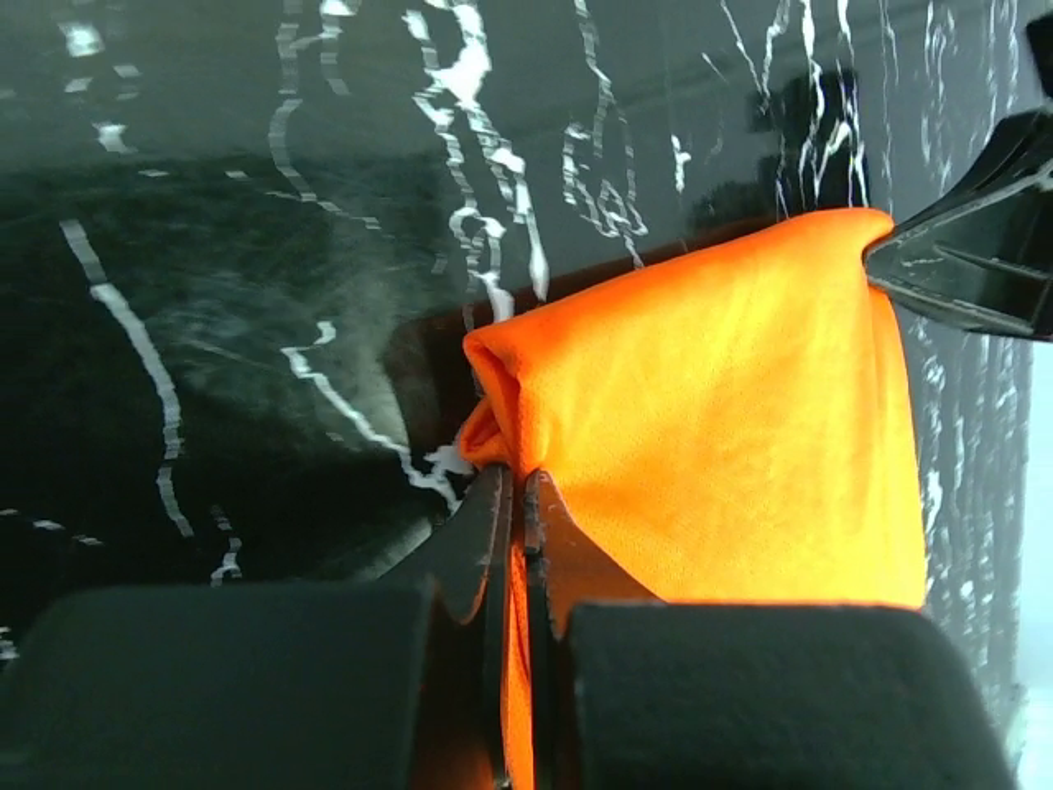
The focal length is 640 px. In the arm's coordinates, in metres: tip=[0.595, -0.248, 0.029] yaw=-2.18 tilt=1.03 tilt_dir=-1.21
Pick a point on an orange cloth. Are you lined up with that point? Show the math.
Orange cloth: pixel (711, 404)
Where the gripper would land if lowered vertically: (490, 477)
Error right in the picture ≈ 0.080 m
Error up in the picture ≈ 0.014 m
Picture right, in the arm's axes = (cos(yaw), sin(yaw)) = (cos(-2.18), sin(-2.18)) = (-0.572, -0.820)
Picture up, in the arm's axes = (-sin(yaw), cos(yaw)) = (0.820, -0.572)
Move = error right * picture right + error up * picture up = 0.080 * (-0.572, -0.820) + 0.014 * (0.820, -0.572) = (-0.034, -0.074) m
New position = tip + move = (0.595, -0.248) + (-0.034, -0.074) = (0.561, -0.322) m
Length of the move = sqrt((-0.034)^2 + (-0.074)^2) = 0.081 m
Lined up (within 0.02 m)? 0.081 >= 0.02, so no
